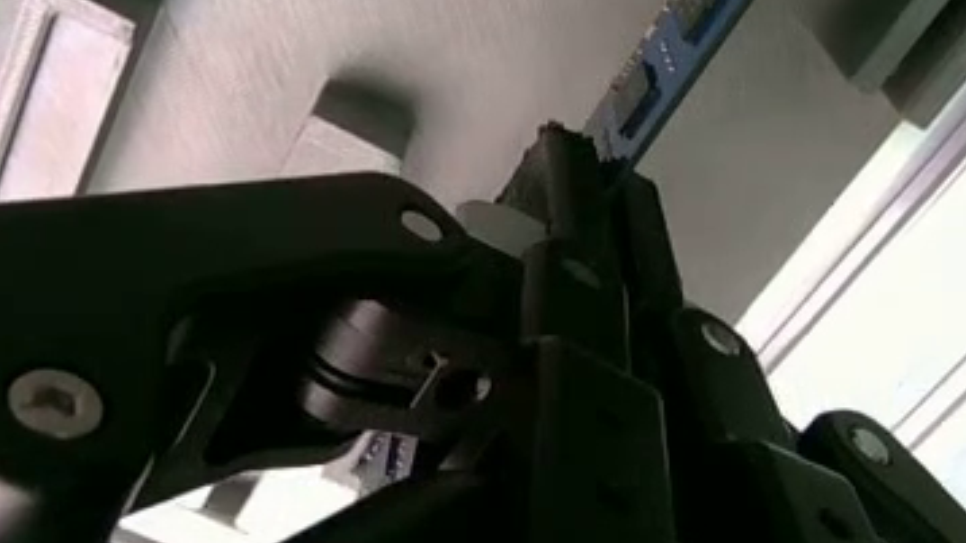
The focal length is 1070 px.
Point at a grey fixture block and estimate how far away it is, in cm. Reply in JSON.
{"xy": [87, 14], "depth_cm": 16.6}
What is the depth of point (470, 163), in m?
0.19
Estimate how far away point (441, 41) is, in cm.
17.9
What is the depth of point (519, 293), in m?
0.12
